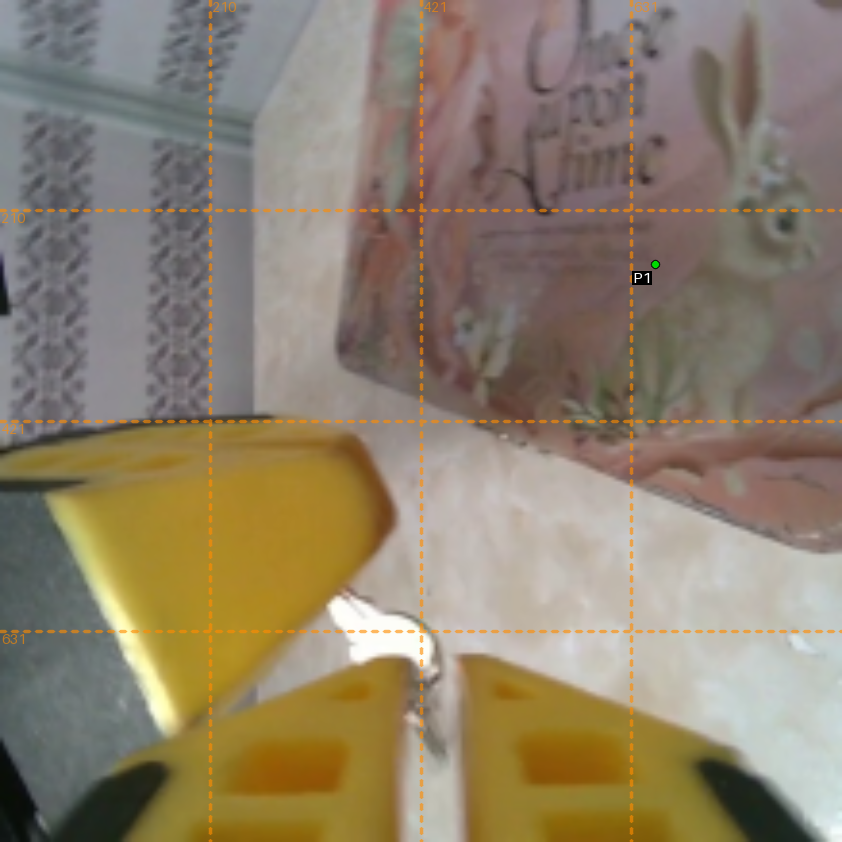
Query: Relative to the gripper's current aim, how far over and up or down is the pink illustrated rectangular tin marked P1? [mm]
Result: Right 51 mm, then up 38 mm.
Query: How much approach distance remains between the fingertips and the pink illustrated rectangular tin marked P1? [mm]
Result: Approximately 86 mm.
